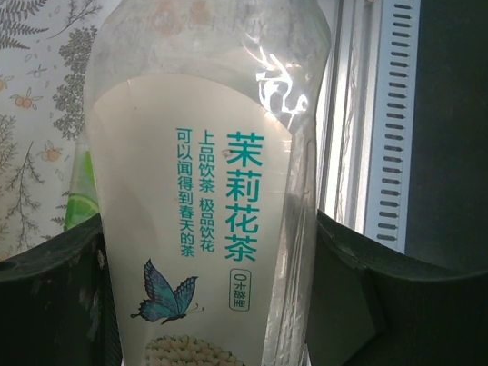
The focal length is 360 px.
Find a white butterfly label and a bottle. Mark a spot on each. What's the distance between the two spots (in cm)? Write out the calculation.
White butterfly label: at (192, 158), depth ≈ 6.8 cm
Bottle: at (208, 59), depth ≈ 6.5 cm
Gap in the image plane ≈ 1.8 cm
Depth gap = 6.8 - 6.5 = 0.3 cm
Total distance = sqrt(gap in the image plane^2 + depth gap^2) = sqrt(1.8^2 + 0.3^2) = 1.8 cm
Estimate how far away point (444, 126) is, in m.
0.356
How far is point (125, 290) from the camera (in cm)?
8.6
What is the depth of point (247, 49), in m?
0.066
